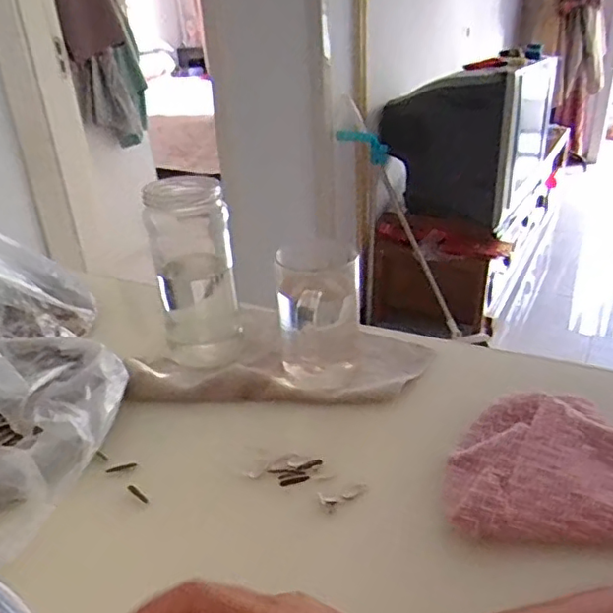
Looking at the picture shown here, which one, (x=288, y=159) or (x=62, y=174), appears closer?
(x=288, y=159)

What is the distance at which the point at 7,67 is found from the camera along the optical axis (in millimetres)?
2194

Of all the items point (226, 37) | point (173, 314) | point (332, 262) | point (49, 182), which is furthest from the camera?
point (49, 182)

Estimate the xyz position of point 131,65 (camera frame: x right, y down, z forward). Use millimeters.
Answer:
(-750, -1034, 2579)

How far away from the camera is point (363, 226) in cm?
199.9

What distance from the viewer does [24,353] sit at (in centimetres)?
56.9

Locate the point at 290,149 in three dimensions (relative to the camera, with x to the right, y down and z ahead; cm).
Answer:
(-5.1, -52.5, 197.3)

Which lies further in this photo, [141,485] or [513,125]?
[513,125]

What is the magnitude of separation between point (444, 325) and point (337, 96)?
0.85 meters

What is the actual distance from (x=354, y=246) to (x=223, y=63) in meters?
0.74

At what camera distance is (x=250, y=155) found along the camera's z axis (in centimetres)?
205.1

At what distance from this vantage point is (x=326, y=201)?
80.55 inches

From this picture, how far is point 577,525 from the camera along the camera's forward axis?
37.8 centimetres

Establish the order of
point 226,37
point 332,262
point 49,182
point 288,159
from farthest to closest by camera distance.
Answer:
point 49,182, point 332,262, point 288,159, point 226,37

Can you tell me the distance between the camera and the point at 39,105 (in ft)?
7.64

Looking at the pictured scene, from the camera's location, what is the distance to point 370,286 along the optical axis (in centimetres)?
205.9

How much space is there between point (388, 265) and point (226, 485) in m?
1.64

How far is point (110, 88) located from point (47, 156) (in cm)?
40.6

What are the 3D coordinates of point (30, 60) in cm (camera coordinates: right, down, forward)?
(-101.0, -90.0, 221.6)

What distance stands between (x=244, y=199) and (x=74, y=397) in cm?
178.9

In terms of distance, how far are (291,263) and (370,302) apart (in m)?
0.42

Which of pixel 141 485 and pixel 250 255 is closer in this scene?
pixel 141 485

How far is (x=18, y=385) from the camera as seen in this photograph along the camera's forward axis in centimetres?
46.8
